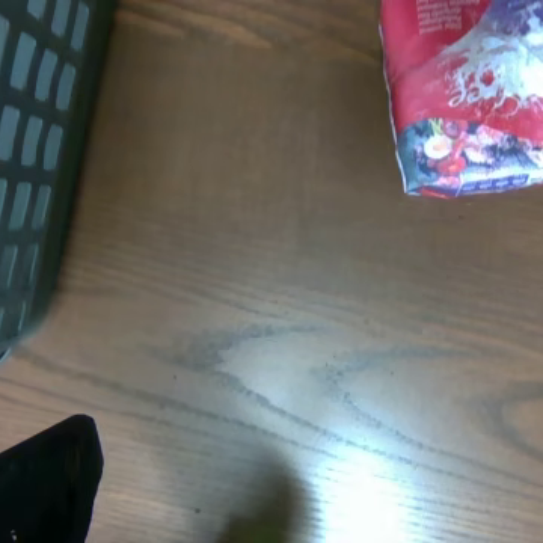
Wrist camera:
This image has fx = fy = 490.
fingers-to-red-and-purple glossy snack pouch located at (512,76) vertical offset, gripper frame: 5.2cm up.
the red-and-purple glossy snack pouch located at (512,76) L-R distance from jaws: 9.9cm to the right.
